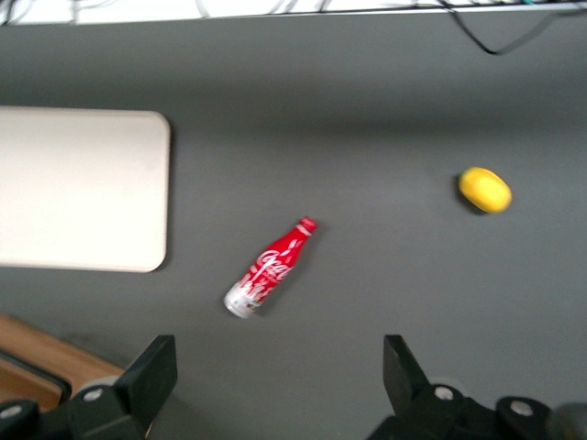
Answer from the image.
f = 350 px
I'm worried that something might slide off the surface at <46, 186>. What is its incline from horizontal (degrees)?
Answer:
1
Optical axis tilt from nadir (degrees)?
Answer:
3
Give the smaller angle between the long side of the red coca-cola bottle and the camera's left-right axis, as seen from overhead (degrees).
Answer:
48
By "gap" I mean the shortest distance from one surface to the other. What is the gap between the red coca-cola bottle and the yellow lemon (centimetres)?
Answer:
23.3
